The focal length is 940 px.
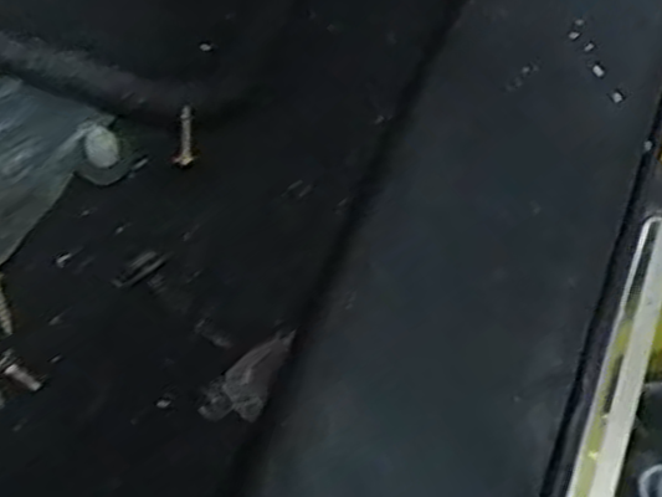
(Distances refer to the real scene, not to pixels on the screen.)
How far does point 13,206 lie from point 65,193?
0.016 m

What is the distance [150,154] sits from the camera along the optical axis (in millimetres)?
287

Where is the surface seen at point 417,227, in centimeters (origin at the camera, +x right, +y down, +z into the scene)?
(2.2, -0.5, 24.0)

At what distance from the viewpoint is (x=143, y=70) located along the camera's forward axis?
29.3 cm

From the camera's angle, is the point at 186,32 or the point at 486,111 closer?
the point at 486,111

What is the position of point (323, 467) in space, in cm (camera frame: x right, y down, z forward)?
(-0.2, 5.1, 21.9)

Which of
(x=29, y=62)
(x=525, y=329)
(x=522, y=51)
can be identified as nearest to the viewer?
(x=525, y=329)

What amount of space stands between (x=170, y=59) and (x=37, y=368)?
0.102 meters

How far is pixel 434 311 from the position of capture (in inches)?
9.13

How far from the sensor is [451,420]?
222 mm

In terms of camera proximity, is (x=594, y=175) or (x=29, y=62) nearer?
(x=594, y=175)

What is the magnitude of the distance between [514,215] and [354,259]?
4.2 cm

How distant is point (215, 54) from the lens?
29.6 centimetres

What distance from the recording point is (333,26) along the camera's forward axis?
300mm

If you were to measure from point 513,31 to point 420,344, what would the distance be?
0.303ft

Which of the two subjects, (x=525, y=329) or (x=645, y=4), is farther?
(x=645, y=4)

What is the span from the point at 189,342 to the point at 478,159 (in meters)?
0.093

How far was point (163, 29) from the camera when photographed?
0.298m

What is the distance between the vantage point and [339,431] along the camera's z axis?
0.224m

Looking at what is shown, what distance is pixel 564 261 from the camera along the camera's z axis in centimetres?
23.6

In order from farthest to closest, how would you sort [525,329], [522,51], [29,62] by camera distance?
[29,62] → [522,51] → [525,329]

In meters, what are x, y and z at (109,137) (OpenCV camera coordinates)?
(-0.065, -0.033, 0.278)

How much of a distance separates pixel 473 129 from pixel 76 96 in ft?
0.411
